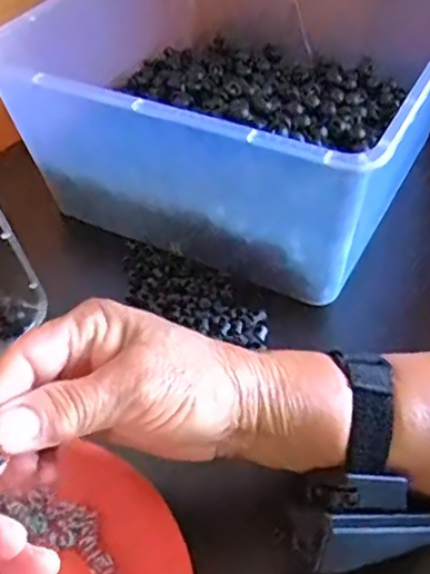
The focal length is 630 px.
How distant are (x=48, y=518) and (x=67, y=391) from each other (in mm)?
127

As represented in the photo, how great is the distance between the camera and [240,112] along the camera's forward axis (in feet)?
1.529

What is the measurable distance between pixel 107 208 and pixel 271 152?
0.602ft

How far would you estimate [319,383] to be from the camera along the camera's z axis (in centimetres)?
29.1

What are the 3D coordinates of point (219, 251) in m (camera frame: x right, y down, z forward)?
(0.003, -0.025, 0.454)

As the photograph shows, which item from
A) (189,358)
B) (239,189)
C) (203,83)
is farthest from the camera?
(203,83)

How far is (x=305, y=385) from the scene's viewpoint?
0.288m

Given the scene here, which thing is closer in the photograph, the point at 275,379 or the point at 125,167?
the point at 275,379

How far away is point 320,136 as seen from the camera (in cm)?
49.0

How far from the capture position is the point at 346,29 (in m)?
0.583

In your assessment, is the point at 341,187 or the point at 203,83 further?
the point at 203,83

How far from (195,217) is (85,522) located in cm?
20.7

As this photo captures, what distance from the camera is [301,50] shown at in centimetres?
60.6

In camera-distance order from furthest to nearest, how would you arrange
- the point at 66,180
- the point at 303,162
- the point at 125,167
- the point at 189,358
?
1. the point at 66,180
2. the point at 125,167
3. the point at 303,162
4. the point at 189,358

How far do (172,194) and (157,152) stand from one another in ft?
0.119

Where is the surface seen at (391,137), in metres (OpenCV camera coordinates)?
(0.094, -0.080, 0.335)

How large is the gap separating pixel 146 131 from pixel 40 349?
183 mm

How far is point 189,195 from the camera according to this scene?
42.2 centimetres

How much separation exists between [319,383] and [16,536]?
143 millimetres

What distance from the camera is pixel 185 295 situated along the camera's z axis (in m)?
0.450

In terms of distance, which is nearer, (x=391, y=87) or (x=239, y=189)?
(x=239, y=189)

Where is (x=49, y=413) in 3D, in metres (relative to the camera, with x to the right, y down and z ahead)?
(-0.064, 0.048, 0.243)

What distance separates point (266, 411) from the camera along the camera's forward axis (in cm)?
28.2
